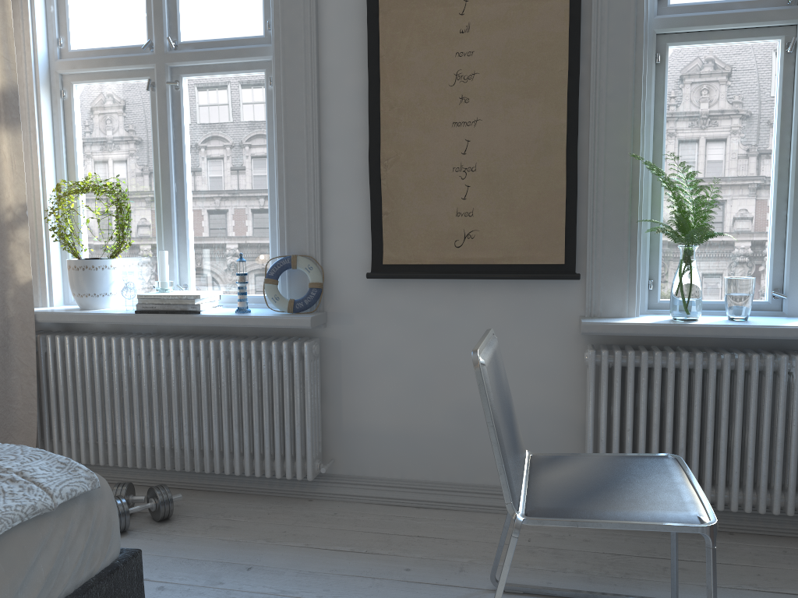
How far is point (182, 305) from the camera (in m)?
2.80
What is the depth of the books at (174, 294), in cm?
279.7
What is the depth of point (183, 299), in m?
2.79
